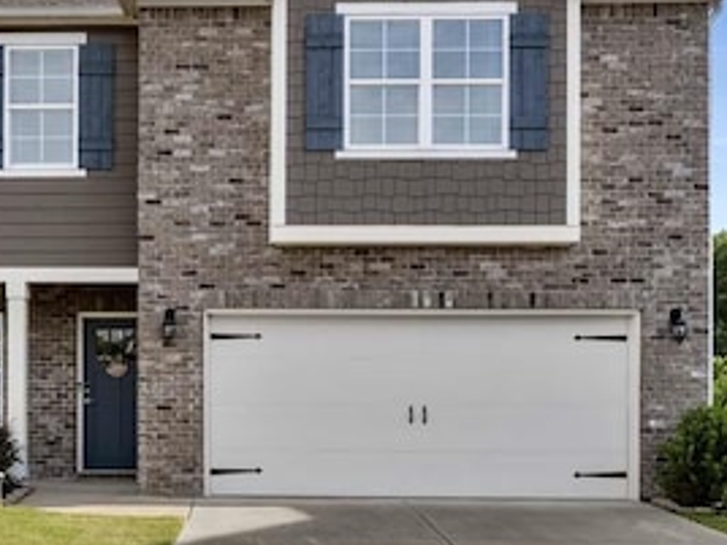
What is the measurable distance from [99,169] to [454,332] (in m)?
4.82

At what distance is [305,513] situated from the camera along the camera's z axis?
12.9 meters

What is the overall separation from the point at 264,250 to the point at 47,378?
3.74m

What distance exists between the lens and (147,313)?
47.7 feet

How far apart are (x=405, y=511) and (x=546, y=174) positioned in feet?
13.9

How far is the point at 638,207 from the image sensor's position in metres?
15.0

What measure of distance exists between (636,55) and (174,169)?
5.54 metres

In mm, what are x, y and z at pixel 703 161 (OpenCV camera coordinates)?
(3889, -1251, 15024)

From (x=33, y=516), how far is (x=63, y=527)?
0.87 metres

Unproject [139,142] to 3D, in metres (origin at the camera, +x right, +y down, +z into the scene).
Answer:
(-2.69, -1.56, 14.81)

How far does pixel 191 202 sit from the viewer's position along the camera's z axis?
14.7 m

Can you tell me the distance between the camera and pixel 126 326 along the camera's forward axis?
645 inches

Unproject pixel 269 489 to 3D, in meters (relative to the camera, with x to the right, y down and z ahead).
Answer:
(-1.11, 2.59, 14.58)

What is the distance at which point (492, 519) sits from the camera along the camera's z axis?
12.9 metres

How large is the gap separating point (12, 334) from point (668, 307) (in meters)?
7.90

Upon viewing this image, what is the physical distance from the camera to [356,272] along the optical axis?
14664mm

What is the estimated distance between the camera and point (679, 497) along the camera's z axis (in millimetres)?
14274

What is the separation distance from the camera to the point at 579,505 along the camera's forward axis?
1420 cm
